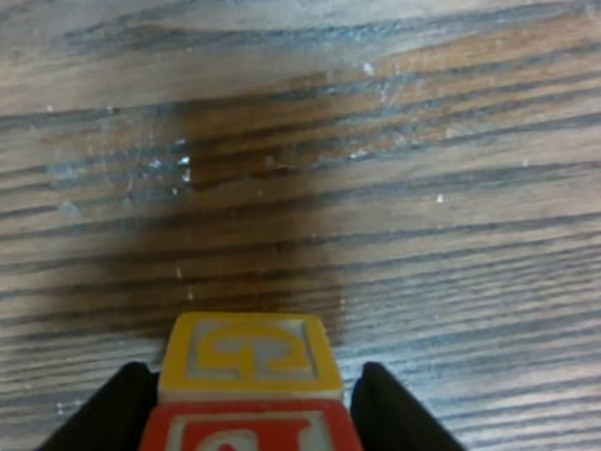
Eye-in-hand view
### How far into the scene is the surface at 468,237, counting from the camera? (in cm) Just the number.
10.8

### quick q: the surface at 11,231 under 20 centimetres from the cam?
yes

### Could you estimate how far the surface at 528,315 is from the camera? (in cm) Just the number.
11.4

